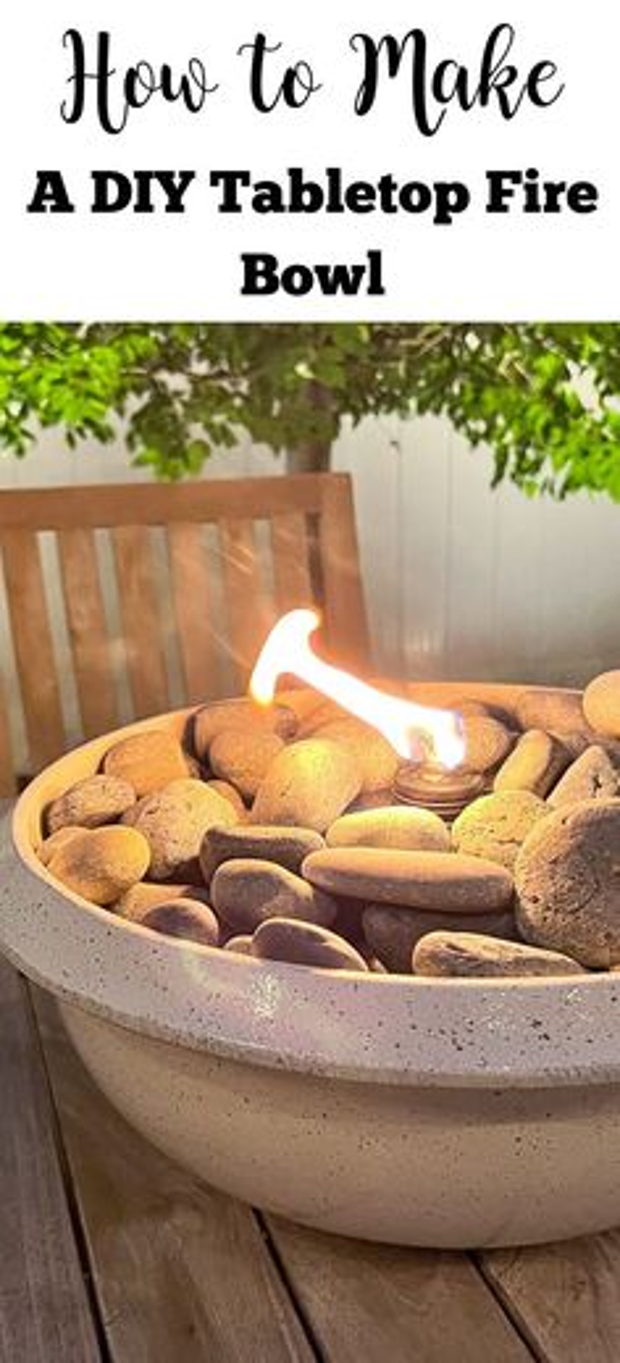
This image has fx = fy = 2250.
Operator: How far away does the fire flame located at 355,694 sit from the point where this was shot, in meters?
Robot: 1.06 m
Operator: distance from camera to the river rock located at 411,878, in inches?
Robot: 37 in
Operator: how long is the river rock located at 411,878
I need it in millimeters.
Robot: 87 mm
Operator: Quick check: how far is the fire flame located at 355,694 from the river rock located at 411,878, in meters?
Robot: 0.15 m
